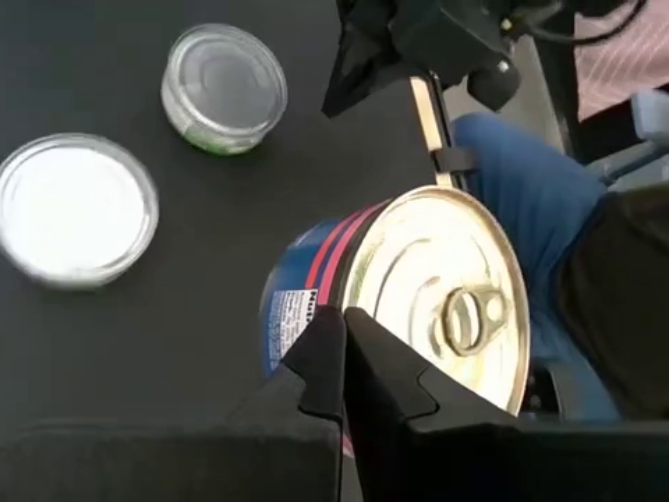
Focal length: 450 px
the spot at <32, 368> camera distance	243 millimeters
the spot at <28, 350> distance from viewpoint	244 millimeters
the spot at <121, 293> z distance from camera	276 millimeters
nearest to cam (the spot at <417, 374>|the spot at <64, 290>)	the spot at <417, 374>
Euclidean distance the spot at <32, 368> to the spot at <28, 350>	11 millimeters
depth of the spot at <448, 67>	266 millimeters
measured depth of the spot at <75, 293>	263 millimeters
